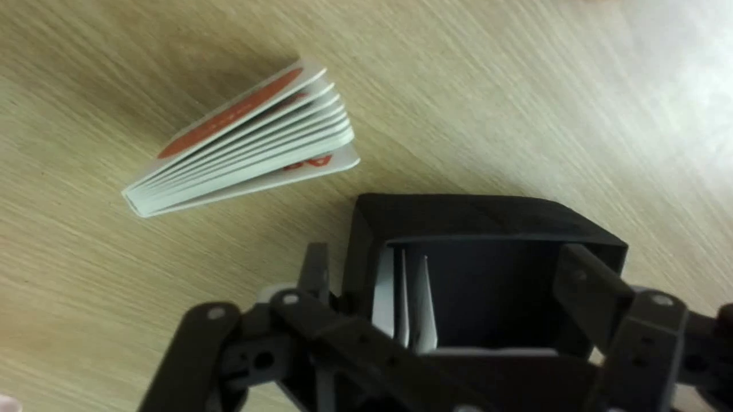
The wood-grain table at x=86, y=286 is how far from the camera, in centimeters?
26.5 centimeters.
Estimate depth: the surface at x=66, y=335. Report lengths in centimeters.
27.4 centimeters.
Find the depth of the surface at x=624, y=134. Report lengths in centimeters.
30.3 centimeters.
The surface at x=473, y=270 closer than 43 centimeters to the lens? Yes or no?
Yes.
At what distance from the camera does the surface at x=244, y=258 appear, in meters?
0.280 meters.
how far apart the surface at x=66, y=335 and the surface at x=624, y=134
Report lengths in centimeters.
40.6 centimeters.
